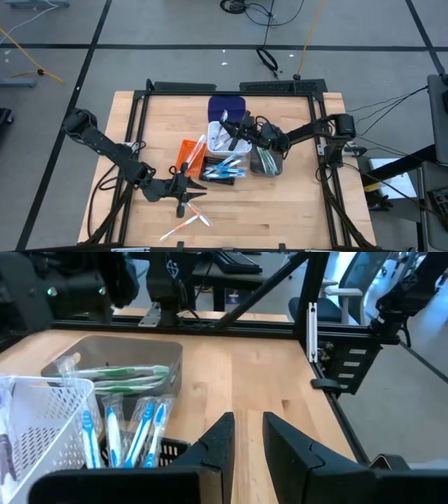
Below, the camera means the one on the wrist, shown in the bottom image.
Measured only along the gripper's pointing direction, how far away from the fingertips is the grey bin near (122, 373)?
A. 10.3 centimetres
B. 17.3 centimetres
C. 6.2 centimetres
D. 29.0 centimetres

D

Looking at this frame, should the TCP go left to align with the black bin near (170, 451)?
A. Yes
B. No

A

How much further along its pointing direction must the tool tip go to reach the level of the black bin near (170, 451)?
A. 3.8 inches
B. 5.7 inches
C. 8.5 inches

B

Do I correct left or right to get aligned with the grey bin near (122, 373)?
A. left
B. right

A

